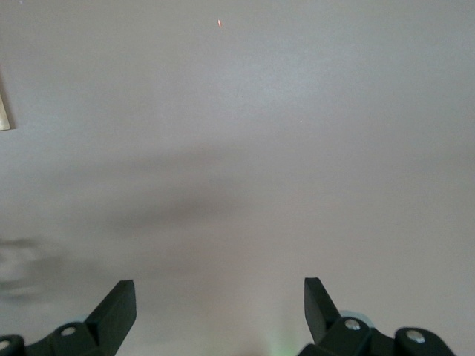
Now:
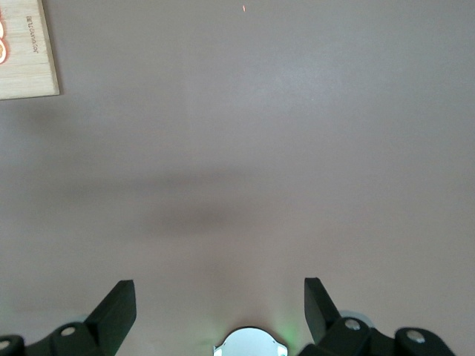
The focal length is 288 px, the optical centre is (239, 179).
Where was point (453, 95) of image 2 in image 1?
[447, 110]
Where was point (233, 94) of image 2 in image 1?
[212, 120]
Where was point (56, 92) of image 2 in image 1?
[6, 126]
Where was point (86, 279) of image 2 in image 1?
hidden
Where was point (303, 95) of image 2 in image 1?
[289, 117]
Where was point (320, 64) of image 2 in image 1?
[306, 83]
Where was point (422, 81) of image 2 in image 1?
[416, 97]
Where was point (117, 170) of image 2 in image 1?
[86, 210]
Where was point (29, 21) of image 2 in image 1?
out of view
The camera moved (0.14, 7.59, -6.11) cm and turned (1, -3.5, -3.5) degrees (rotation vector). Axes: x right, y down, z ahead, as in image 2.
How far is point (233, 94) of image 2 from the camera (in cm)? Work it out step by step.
In image 1: (212, 120)
Lens distortion: small
Without the rotation = (212, 120) rotated by (-1, 3.5, 3.5) degrees = (233, 124)
Disparity in y = 124 − 94 = 30 px
Pixels from centre = 124 − 179 = -55 px
Depth = (focal length × move down − pixels from centre × move ahead) ÷ disparity = (288 × 7.59 − (-55) × (-6.11)) ÷ 30 = (2185.92 − 336.05) ÷ 30 = 1849.87 ÷ 30 = 61.7 cm
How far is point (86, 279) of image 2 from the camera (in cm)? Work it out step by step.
In image 1: hidden, so can't triangulate
Estimated depth ≈ 72.6 cm
